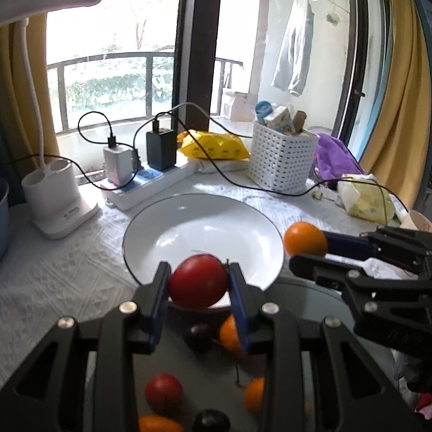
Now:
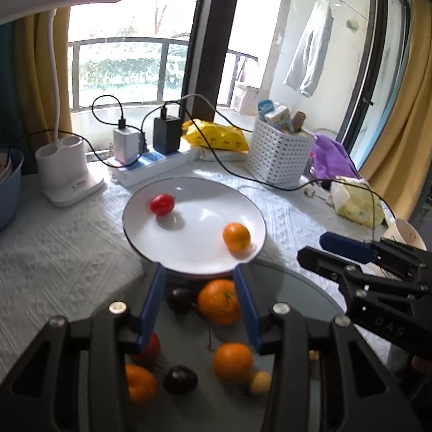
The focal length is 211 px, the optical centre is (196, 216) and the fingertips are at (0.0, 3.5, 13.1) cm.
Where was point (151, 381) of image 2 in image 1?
out of view
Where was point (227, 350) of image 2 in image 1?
[258, 384]
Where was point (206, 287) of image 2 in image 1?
[228, 320]
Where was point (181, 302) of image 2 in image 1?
[201, 339]
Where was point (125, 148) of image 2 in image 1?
[118, 168]
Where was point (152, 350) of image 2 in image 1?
[175, 396]
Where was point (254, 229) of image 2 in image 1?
[270, 244]
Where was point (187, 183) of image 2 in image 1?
[189, 200]
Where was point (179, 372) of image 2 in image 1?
[209, 417]
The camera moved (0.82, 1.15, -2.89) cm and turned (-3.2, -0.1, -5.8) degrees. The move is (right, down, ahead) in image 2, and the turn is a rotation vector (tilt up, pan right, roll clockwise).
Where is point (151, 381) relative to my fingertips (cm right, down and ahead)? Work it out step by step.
Match in image 1: out of view, so can't triangulate
Estimated depth ≈ 11.6 cm
Right of the camera ≈ -3.4 cm
Down from the camera ≈ 12.1 cm
Offset = (right, down, depth) − fingertips = (-3.4, 12.1, 11.6) − (0.0, 3.5, 13.1) = (-3.4, 8.6, -1.5) cm
Between the fingers? no
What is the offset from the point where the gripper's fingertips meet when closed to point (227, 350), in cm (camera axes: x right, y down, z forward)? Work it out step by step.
Match in image 1: (258, 384)
Lens distortion: too large to triangulate
Estimated depth ≈ 14.1 cm
Right of the camera ≈ 2.4 cm
Down from the camera ≈ 10.6 cm
Offset = (right, down, depth) − fingertips = (2.4, 10.6, 14.1) − (0.0, 3.5, 13.1) = (2.4, 7.1, 1.0) cm
Between the fingers? no
